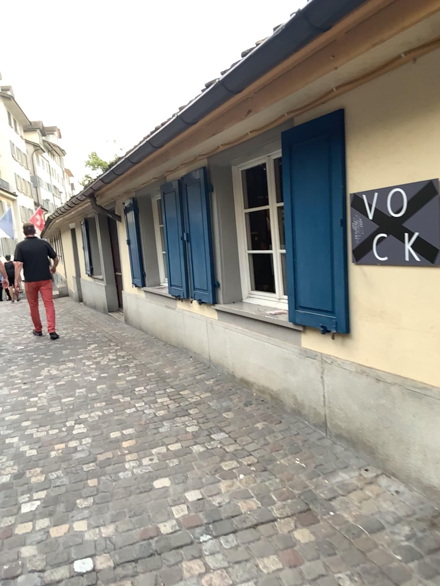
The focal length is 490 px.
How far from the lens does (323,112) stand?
280cm

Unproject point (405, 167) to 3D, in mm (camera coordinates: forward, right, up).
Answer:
(2279, 860, 579)

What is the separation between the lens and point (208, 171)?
442 cm

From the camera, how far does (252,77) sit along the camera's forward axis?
2.58m

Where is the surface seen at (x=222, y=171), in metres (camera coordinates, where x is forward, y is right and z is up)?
(4.34, 0.01, 1.06)

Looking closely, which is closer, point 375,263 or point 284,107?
point 375,263

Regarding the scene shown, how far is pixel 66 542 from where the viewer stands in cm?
226

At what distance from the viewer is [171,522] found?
7.73 feet

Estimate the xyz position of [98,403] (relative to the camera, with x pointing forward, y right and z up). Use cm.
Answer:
(411, -103, -94)

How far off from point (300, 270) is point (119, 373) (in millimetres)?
2599

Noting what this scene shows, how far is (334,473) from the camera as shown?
8.75 ft

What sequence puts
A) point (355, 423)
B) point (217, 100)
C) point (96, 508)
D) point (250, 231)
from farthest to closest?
point (250, 231)
point (217, 100)
point (355, 423)
point (96, 508)

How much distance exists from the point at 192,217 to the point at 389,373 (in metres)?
2.73

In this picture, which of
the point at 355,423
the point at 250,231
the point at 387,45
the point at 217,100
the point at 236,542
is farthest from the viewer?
the point at 250,231

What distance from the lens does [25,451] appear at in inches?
129

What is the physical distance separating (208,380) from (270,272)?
3.74 feet

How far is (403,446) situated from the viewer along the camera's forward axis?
247 centimetres

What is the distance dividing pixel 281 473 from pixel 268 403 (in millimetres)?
1036

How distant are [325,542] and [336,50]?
7.11ft

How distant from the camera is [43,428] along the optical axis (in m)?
3.64

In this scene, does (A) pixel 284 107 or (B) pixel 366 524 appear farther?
(A) pixel 284 107

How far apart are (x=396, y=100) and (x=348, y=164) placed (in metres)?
0.45

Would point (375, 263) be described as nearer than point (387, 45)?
No
